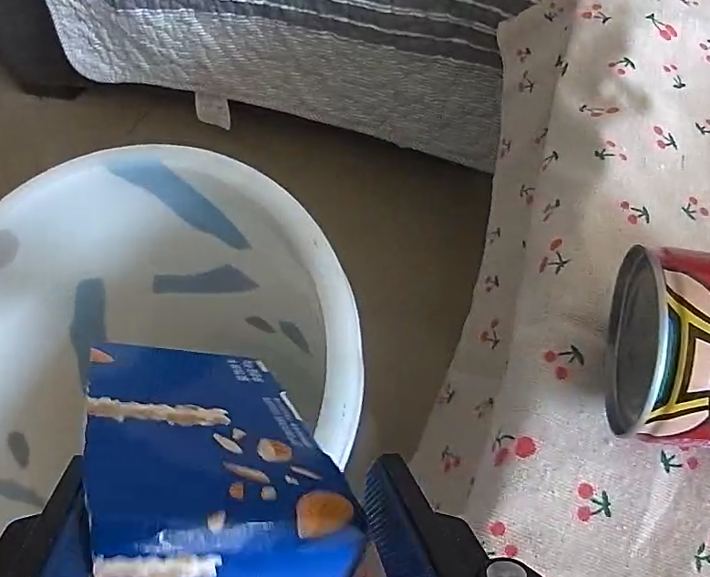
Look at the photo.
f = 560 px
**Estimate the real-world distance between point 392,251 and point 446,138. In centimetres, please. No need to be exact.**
Best guess: 12 cm.

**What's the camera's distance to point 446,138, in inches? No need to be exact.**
It's 19 in away.

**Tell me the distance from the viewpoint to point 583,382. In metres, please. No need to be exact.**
Maybe 0.16 m.

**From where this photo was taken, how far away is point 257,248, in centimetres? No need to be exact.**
Depth: 23 cm.

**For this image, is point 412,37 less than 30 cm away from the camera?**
no

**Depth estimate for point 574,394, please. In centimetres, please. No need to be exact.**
Close to 16 cm.

